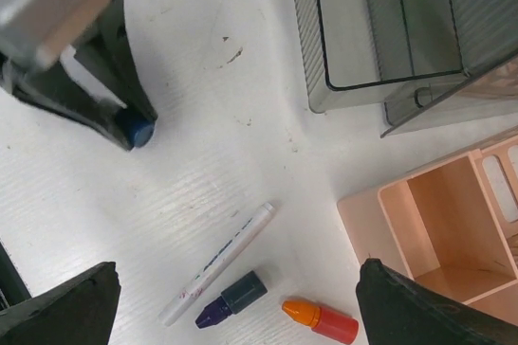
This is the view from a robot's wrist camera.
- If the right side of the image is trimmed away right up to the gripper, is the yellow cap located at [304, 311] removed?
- Yes.
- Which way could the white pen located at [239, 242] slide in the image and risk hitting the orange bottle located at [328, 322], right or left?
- Right.
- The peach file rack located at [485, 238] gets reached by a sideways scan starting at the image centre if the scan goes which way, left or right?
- Right.
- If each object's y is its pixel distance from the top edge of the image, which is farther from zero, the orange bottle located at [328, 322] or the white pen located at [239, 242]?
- The orange bottle.
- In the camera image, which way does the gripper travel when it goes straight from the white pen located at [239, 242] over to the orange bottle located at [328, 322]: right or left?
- Right.
